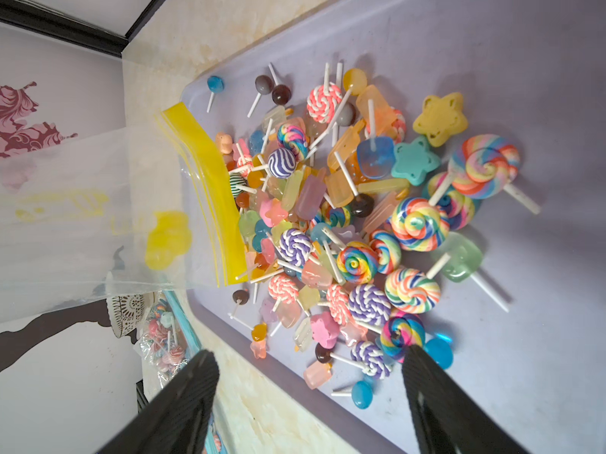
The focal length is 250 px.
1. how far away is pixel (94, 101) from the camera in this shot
53.3 cm
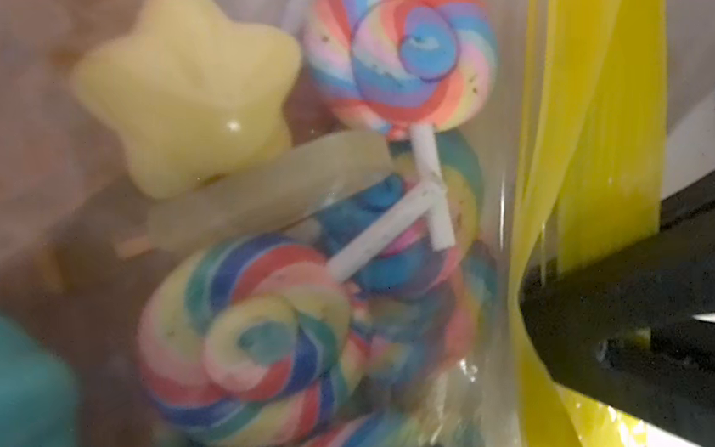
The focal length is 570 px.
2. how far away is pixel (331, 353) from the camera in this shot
8.4 cm
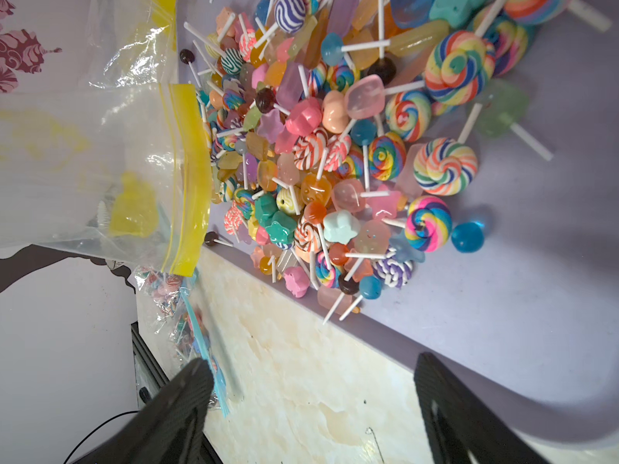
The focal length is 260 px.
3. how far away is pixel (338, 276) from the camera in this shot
18.8 cm
